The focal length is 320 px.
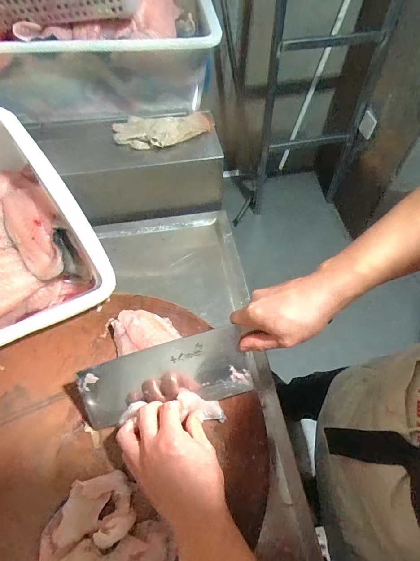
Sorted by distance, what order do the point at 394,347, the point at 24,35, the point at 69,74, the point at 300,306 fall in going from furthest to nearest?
the point at 394,347 > the point at 69,74 > the point at 24,35 > the point at 300,306

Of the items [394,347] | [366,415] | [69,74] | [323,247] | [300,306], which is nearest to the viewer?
[300,306]

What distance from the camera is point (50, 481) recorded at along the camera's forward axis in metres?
0.380

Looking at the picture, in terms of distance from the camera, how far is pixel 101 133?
24.94 inches

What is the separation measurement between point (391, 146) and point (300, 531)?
4.926 ft

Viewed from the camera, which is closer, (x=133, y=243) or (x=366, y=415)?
(x=366, y=415)

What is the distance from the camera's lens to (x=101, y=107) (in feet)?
2.143

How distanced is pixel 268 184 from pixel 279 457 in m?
1.772

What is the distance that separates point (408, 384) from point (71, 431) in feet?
1.307

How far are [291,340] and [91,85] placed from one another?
586 millimetres

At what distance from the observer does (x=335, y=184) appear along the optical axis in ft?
5.931

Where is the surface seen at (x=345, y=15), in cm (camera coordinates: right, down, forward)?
(61.6, -120.6, 147.6)

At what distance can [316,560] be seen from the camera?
0.411 meters

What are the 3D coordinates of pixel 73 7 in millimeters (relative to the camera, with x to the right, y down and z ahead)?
(-216, -430, 512)

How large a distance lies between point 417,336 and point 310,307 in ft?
3.782

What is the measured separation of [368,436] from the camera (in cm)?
36.0

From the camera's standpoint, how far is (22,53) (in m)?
0.542

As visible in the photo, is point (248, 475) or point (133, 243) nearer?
point (248, 475)

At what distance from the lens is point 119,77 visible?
23.42 inches

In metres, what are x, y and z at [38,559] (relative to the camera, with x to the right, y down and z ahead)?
(-0.178, 0.290, 0.337)

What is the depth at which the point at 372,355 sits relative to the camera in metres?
1.325

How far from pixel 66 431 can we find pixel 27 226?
30.3 cm
